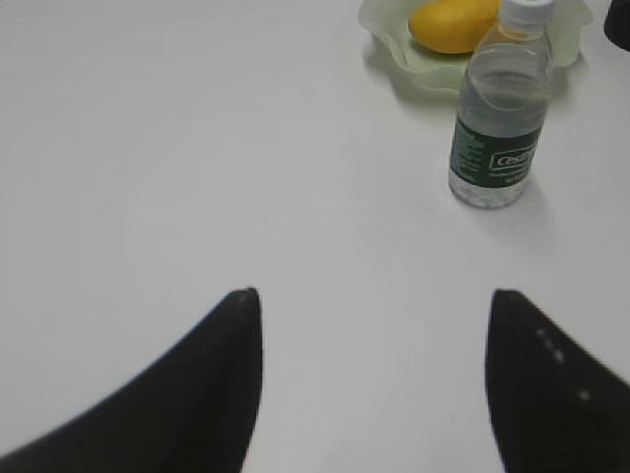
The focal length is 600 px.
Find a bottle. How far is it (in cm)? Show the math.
Position in the image: (504, 92)
Edges: (464, 82), (548, 103)
Size in the image = √((548 - 464)² + (103 - 82)²) = 87 px
Real size ≈ 5.4 cm
Depth = focal length × real size / size in the image = 600 × 5.4 / 87 = 37.2 cm
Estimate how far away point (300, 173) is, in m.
0.471
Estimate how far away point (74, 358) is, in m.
0.365
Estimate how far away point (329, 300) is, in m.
0.392
